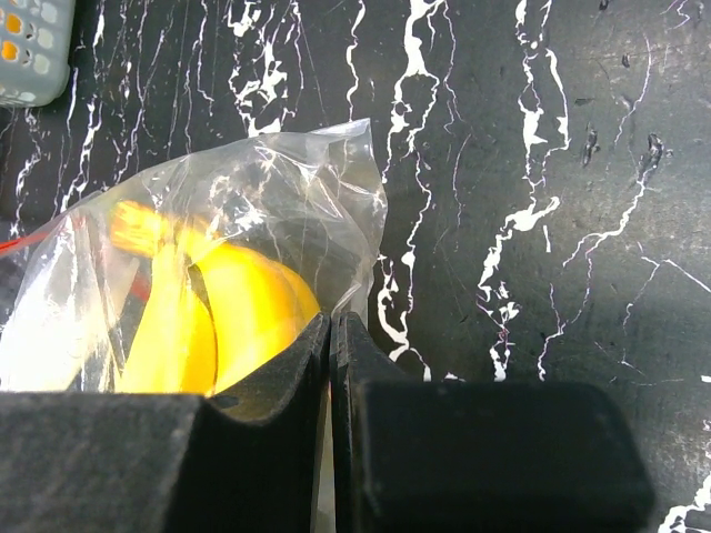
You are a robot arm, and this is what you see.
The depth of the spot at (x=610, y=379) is 0.17 m.
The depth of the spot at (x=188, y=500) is 0.03 m.
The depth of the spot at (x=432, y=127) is 0.21 m.
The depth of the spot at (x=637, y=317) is 0.16 m.
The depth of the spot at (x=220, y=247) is 0.18 m.
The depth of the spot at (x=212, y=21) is 0.30 m.
